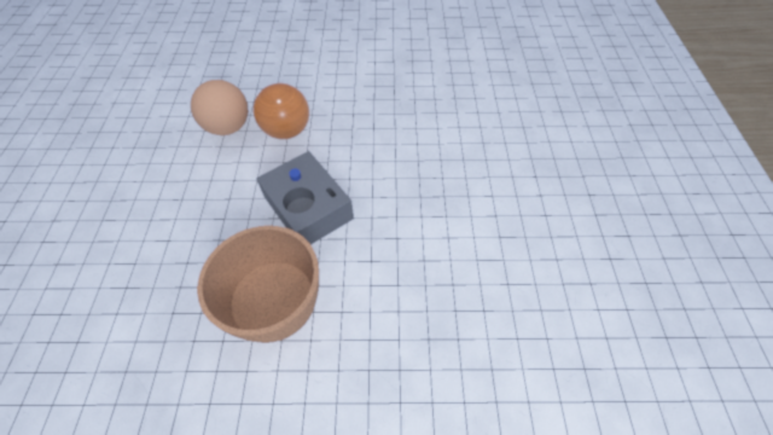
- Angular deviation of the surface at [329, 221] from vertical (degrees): 1 deg
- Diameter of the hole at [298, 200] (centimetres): 3.3 cm
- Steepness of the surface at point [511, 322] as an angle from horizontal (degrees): 0 deg
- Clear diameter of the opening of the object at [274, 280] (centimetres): 9.7 cm
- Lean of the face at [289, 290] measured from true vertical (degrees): 90 deg
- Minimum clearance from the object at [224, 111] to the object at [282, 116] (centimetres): 1.1 cm
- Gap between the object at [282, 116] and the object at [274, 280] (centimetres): 14.4 cm
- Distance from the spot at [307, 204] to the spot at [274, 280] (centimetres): 8.8 cm
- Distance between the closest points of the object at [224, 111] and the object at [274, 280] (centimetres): 16.9 cm
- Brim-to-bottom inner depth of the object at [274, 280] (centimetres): 4.9 cm
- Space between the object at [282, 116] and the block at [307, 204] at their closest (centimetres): 4.3 cm
